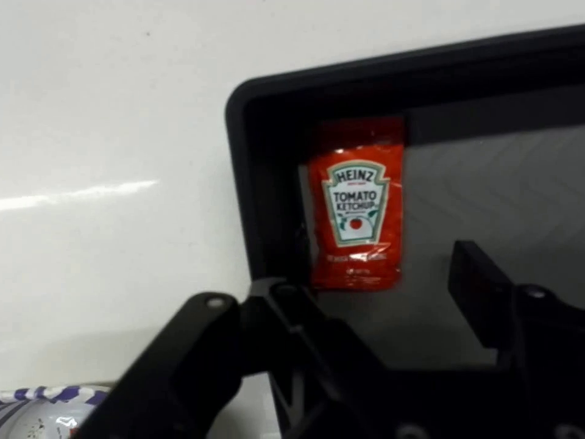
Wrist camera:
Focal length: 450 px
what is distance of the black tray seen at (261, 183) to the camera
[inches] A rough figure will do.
The distance between the lens and the black tray seen at (261, 183) is 6 inches.
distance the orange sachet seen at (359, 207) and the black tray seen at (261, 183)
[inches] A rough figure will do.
Taking depth into account, the orange sachet seen at (359, 207) and the black tray seen at (261, 183) are 2 inches apart.
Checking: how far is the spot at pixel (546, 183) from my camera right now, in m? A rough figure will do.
In camera coordinates, the spot at pixel (546, 183) has a depth of 0.18 metres.
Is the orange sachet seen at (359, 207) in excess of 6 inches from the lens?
Yes.
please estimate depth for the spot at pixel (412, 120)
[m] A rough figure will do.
From the lens, the spot at pixel (412, 120) is about 0.18 metres away.
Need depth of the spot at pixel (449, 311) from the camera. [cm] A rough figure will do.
The range from the camera to the spot at pixel (449, 311) is 20 centimetres.
